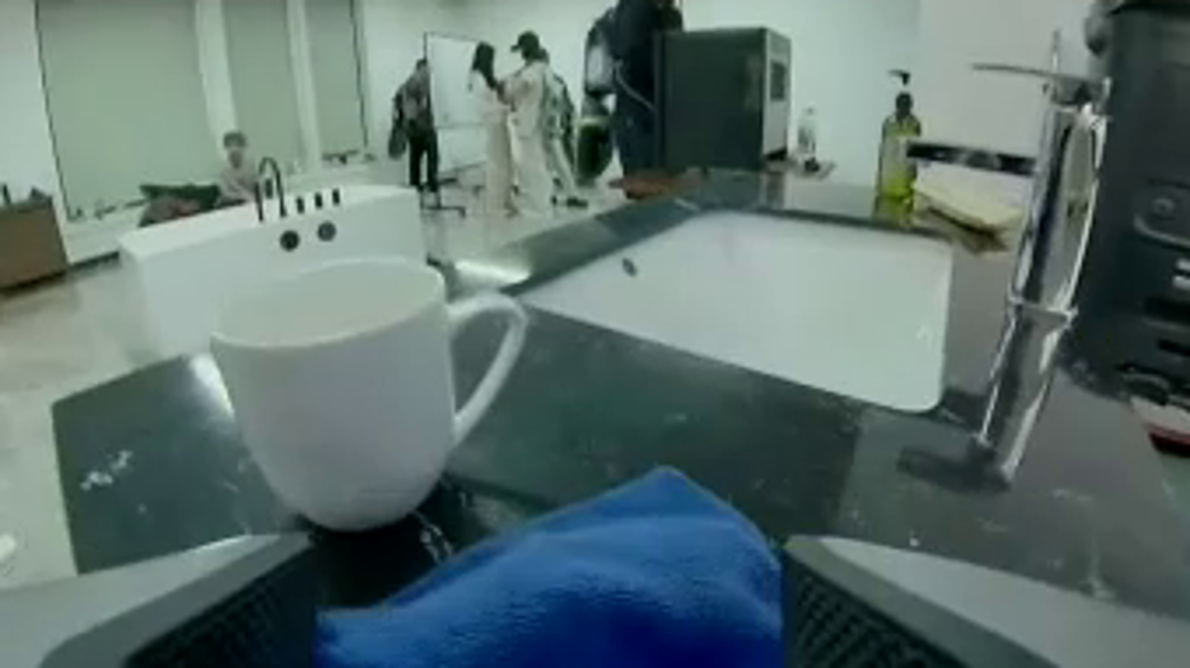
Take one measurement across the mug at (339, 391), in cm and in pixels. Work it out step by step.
Actual span ≈ 9.6 cm
Opposite edges: (284, 502), (406, 258)
Span in pixels = √((406 - 284)² + (502 - 258)²) = 273 px
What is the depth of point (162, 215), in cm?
337.4
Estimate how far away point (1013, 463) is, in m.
0.180
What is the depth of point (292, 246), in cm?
246.0
